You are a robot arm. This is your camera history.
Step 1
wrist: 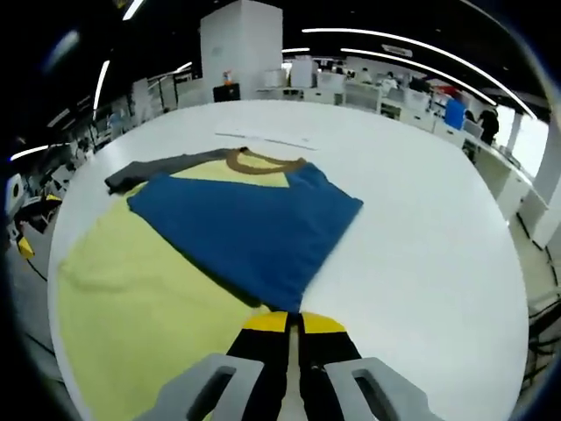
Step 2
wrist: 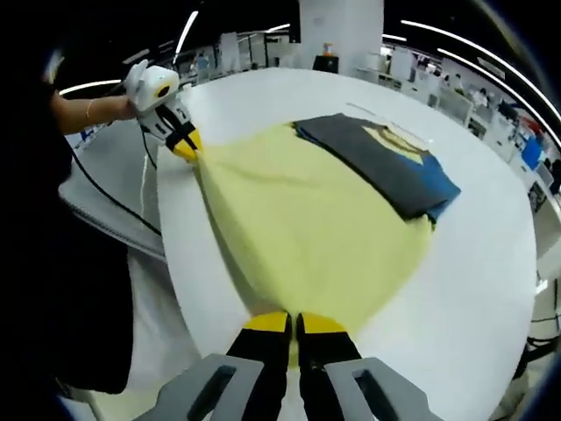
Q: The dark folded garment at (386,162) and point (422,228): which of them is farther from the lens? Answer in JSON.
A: {"estimate": "dark folded garment at (386,162)"}
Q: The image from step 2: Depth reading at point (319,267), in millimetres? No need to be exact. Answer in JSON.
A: {"estimate_mm": 162}
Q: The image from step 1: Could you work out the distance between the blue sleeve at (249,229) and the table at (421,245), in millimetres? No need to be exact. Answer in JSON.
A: {"estimate_mm": 175}
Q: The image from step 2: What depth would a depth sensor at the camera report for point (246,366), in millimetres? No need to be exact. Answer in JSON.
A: {"estimate_mm": 54}
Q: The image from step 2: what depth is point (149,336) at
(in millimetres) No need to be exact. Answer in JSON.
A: {"estimate_mm": 136}
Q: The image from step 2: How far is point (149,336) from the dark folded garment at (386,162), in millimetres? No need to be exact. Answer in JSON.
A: {"estimate_mm": 410}
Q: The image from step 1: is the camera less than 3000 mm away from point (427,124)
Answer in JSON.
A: {"estimate": true}
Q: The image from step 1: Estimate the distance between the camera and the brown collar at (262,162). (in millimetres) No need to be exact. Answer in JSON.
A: {"estimate_mm": 270}
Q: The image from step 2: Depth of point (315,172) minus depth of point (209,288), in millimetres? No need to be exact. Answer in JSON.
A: {"estimate_mm": 93}
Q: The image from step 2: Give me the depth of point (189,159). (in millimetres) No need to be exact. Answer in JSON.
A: {"estimate_mm": 259}
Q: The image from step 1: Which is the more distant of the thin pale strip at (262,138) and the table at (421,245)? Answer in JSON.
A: {"estimate": "thin pale strip"}
